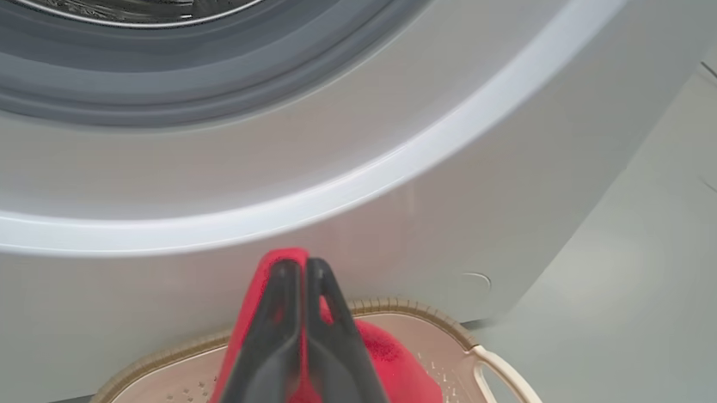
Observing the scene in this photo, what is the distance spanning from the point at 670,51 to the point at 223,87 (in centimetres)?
22.7

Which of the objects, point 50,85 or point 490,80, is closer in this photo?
point 50,85

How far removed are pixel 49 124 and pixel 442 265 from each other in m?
0.273

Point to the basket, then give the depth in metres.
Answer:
[418, 310], 0.302 metres

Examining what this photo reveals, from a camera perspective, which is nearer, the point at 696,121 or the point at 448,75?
the point at 448,75

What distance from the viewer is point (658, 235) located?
59.8 centimetres

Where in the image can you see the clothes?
(399, 375)

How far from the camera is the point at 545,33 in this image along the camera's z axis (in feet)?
0.691

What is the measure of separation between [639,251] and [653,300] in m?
0.073

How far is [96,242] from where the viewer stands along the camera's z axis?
0.210 meters

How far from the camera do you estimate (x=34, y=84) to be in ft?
0.516

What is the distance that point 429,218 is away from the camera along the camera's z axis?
0.279m

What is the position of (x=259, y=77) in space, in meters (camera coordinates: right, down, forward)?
(-0.045, -0.055, 0.187)

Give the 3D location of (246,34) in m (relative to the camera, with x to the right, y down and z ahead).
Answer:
(-0.049, -0.073, 0.182)

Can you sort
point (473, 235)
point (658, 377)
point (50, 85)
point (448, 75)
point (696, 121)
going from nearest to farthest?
point (50, 85), point (448, 75), point (473, 235), point (658, 377), point (696, 121)

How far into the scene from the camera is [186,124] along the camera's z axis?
193mm

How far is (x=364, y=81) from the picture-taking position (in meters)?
0.210

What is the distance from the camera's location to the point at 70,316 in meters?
0.243

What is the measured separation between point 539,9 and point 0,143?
254 mm
